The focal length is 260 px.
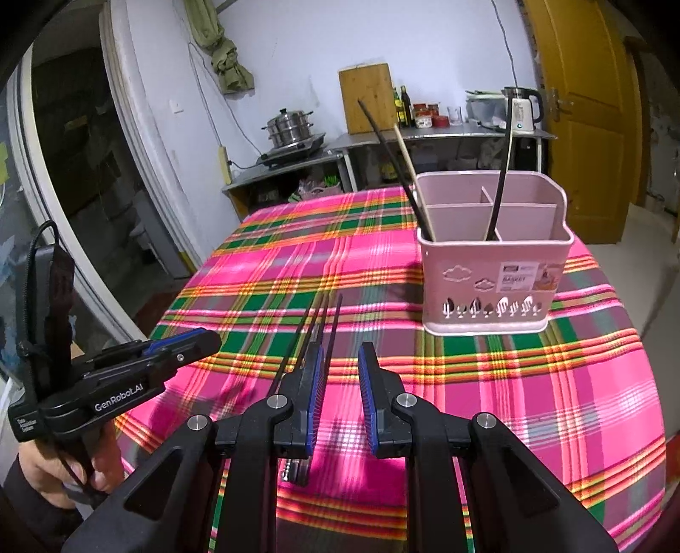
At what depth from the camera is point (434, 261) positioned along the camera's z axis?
208 mm

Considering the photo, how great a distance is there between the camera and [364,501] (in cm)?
15.3

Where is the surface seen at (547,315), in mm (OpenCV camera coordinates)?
(237, 33, 226)

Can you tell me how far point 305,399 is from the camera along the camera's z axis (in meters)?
0.082

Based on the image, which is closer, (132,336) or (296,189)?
(132,336)

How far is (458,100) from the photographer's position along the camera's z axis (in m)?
1.162

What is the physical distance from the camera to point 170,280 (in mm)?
2097

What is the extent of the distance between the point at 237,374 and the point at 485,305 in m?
0.286

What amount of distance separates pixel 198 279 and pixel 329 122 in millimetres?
1437

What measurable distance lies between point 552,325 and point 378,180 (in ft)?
4.816

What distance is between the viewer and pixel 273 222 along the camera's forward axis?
0.623 meters

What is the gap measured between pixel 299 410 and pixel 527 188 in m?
0.294

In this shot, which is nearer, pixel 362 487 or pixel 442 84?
pixel 362 487

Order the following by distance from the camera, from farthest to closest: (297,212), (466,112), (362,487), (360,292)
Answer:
(466,112) > (297,212) > (360,292) > (362,487)

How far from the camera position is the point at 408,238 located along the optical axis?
40.9 centimetres

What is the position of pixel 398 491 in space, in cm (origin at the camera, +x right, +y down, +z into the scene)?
(4.6, 16.0, 15.3)

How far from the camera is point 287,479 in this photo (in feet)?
0.592

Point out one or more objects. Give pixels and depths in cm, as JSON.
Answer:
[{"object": "pink utensil basket", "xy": [488, 264], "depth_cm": 19.3}]
